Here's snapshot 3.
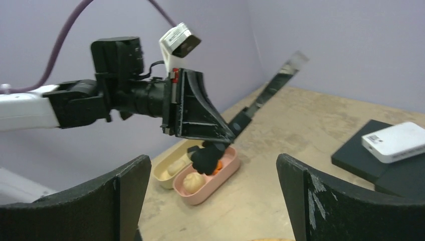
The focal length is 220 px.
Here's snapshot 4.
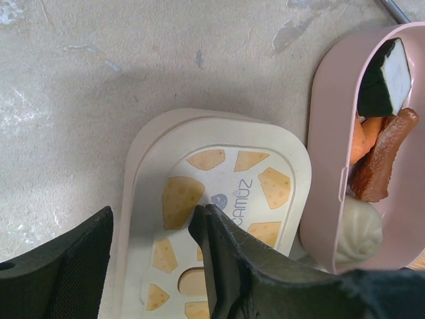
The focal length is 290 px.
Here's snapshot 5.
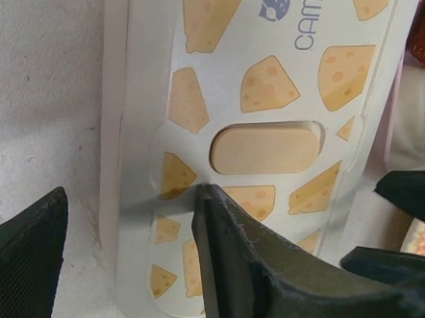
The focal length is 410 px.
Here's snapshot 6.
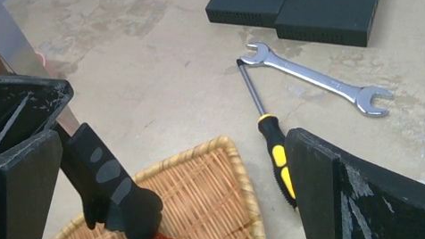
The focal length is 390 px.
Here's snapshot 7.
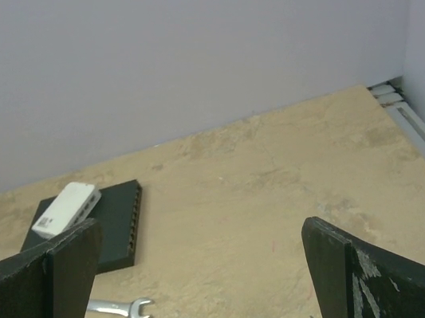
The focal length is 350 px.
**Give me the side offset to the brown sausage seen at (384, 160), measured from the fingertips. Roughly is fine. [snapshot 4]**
The off-center distance of the brown sausage seen at (384, 160) from the gripper centerline is 0.16 metres to the right.

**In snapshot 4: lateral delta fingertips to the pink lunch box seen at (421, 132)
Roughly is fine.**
Taken left-right from the claw, the pink lunch box seen at (421, 132) is located 0.20 metres to the right.

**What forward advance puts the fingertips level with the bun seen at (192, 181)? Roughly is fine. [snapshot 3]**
The fingertips would draw even with the bun seen at (192, 181) after a forward move of 0.19 metres.

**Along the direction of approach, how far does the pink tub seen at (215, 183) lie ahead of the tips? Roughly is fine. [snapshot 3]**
Along the gripper's pointing direction, the pink tub seen at (215, 183) lies ahead of the fingertips by 0.19 metres.

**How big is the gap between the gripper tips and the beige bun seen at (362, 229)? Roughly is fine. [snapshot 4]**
Measured at the fingertips, my distance to the beige bun seen at (362, 229) is 0.16 metres.

